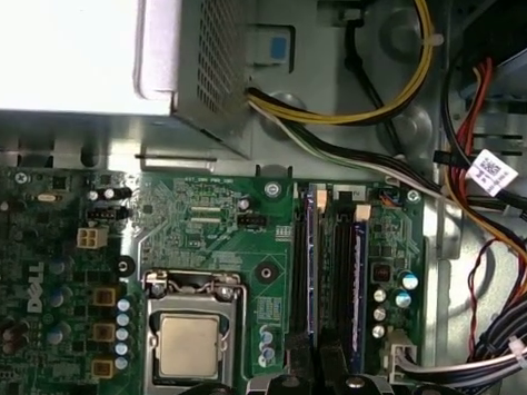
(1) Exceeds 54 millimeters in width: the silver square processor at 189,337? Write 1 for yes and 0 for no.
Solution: 0
